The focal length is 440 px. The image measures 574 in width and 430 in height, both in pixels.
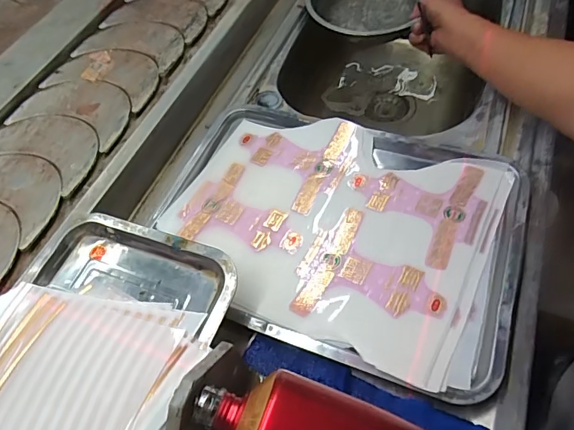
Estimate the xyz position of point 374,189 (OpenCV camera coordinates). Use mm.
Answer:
(102, -29, 514)

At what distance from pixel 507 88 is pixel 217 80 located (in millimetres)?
407

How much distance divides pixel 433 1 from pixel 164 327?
0.563m

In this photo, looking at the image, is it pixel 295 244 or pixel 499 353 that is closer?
pixel 499 353

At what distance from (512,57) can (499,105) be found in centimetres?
6.7

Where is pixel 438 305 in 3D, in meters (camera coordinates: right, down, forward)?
(0.145, 0.087, 0.426)

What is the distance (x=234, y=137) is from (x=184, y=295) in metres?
0.248

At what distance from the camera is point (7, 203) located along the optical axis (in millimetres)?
522

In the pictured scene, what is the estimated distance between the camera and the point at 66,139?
0.574 metres

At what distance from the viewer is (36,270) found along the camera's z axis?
43.5 cm

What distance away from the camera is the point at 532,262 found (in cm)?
44.4

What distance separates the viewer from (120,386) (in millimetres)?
373

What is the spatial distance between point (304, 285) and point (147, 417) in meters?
0.188

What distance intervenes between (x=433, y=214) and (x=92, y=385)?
1.239 ft

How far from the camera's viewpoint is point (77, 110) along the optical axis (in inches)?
24.12

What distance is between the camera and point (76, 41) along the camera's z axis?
2.280 feet

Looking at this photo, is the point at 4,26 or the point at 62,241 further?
the point at 4,26

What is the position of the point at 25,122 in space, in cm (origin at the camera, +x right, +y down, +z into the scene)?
(-36.6, -12.9, 60.3)

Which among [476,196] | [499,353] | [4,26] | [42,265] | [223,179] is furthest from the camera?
[4,26]

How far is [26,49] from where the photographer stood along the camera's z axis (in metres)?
0.711

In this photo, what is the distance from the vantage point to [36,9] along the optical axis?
2.580 ft

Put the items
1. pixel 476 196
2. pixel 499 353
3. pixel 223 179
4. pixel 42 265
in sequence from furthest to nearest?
1. pixel 223 179
2. pixel 476 196
3. pixel 42 265
4. pixel 499 353

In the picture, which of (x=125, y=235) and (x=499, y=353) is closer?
(x=499, y=353)
